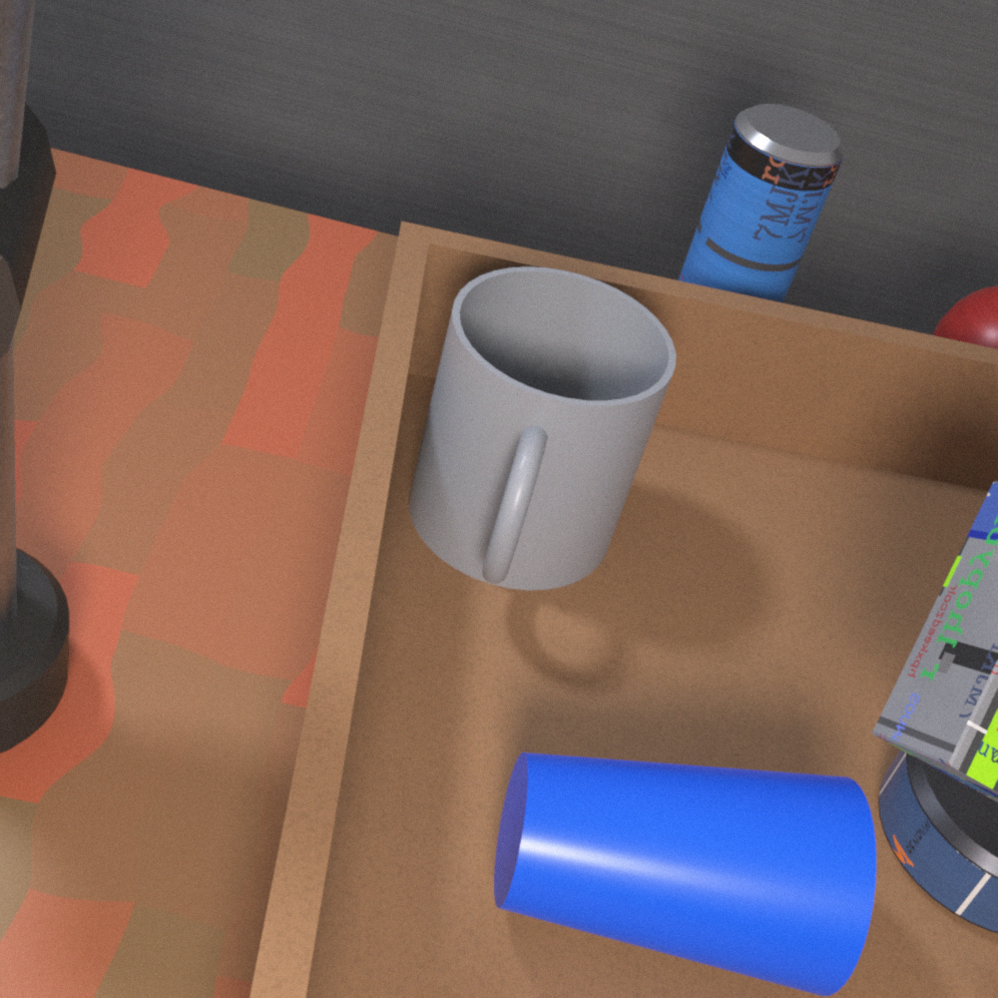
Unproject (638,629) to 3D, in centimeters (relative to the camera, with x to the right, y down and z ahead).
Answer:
(5.7, 5.3, 57.6)

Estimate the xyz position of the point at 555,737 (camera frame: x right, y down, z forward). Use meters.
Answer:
(0.021, 0.088, 0.524)

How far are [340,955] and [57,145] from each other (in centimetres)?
81.9

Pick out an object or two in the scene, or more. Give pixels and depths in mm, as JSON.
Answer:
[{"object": "can", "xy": [763, 202], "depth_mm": 651}, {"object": "mug", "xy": [535, 427], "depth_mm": 521}]

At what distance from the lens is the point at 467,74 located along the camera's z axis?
1.008 metres

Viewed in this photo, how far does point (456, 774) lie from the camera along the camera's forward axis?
502 mm

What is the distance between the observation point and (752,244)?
66.5 cm

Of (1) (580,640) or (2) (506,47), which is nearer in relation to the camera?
(1) (580,640)

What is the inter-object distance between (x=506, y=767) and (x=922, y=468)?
29.8 cm

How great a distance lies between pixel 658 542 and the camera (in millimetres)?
618

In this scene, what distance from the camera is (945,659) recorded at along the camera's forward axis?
428 mm

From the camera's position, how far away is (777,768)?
0.536 m

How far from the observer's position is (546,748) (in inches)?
20.45

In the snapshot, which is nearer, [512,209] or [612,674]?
[612,674]

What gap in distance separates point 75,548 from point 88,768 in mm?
105

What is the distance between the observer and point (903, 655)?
1.964 ft

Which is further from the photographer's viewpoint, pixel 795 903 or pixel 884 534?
pixel 884 534

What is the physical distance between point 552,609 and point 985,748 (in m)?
0.205
